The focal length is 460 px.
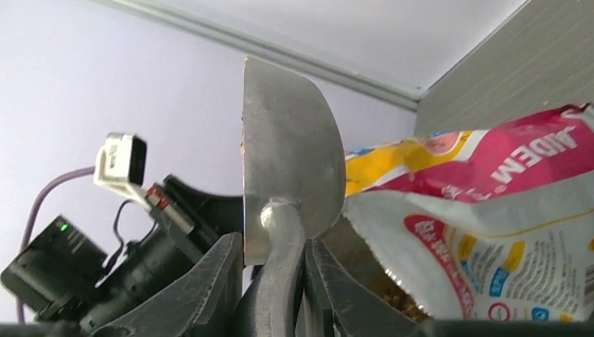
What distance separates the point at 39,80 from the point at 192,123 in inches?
11.16

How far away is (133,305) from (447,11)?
2.271 ft

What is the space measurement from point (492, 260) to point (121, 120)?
2.390 feet

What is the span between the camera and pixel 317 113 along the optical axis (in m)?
0.18

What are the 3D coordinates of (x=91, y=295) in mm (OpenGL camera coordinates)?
(-162, -100, -350)

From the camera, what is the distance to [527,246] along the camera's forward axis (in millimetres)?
313

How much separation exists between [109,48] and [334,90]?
0.47 m

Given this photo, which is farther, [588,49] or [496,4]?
[496,4]

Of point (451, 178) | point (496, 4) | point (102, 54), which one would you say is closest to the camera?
point (451, 178)

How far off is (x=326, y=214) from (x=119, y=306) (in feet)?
0.83

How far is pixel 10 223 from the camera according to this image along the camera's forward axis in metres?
0.73

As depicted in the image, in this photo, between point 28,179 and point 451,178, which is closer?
point 451,178

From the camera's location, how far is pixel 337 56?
39.17 inches

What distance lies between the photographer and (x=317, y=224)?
0.551 ft

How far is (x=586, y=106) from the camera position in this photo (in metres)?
0.44

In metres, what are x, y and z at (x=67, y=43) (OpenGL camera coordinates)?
(-0.434, 0.236, -0.862)

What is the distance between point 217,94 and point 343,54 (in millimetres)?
273

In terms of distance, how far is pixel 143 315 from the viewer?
83mm

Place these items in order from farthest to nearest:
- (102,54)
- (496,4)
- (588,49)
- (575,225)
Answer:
(102,54)
(496,4)
(588,49)
(575,225)

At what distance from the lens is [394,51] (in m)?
0.93

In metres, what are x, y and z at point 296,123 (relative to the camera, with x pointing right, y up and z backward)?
(0.000, 0.016, -0.172)

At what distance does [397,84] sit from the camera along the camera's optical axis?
1.02 m

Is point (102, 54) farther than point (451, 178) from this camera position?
Yes
